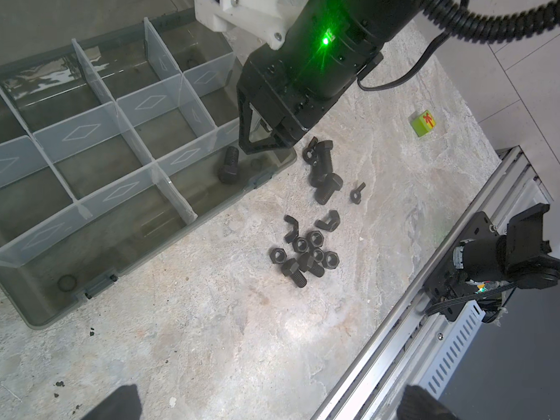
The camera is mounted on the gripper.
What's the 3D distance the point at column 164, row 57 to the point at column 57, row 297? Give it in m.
0.248
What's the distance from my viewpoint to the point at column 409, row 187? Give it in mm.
469
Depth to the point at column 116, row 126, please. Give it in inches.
11.6
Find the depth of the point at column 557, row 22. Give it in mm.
141
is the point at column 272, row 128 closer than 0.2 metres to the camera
nope
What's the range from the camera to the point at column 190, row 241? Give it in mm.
313
